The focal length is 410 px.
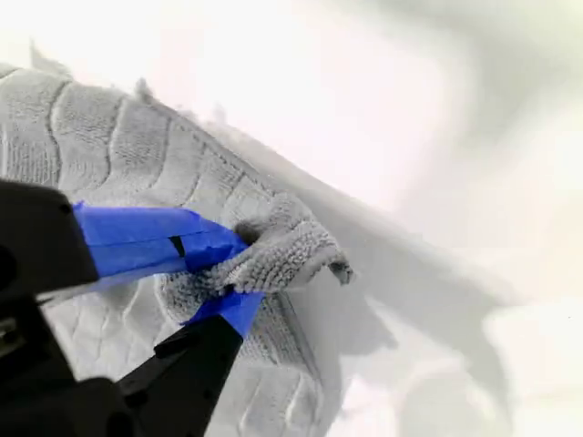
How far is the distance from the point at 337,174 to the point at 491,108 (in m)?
0.06

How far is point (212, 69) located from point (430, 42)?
0.293 feet

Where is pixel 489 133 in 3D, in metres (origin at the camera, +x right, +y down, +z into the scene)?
(0.068, -0.030, 0.145)

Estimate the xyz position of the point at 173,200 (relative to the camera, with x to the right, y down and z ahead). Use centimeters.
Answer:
(-5.1, -0.7, 17.4)

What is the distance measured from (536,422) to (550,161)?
118mm

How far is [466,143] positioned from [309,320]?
0.11 meters

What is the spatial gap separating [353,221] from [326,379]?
0.09 metres

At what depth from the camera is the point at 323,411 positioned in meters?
0.22

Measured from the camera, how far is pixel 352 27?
14.9cm

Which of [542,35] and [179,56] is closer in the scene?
[542,35]

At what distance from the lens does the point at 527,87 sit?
0.441ft

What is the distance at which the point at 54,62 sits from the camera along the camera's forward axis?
0.21 meters

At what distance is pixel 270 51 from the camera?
16.4 centimetres

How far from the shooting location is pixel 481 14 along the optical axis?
0.13 m

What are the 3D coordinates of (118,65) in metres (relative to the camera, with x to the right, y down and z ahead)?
(-0.084, -0.073, 0.197)

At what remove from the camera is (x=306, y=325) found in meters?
0.21

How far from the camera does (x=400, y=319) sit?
0.19 m

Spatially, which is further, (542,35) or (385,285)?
(385,285)

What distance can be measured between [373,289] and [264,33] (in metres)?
0.12

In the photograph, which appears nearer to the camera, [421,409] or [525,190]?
[525,190]

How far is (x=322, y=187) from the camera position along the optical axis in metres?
0.18
